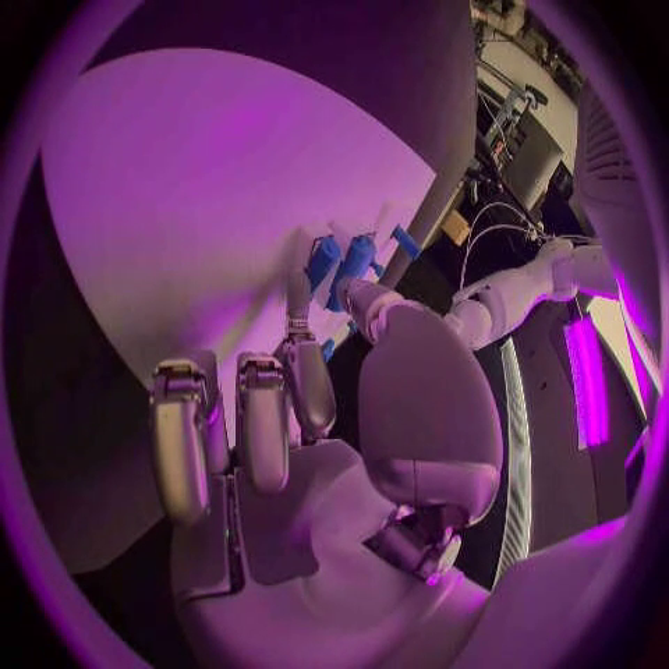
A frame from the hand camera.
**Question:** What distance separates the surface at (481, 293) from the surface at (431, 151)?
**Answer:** about 25.4 cm

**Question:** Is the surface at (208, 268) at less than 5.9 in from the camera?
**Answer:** yep

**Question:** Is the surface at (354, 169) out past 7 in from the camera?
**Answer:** nope

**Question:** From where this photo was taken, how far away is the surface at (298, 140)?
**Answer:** about 7.0 cm

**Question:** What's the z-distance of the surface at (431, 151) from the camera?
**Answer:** about 17.8 cm

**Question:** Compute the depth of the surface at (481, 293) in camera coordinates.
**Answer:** about 30.9 cm

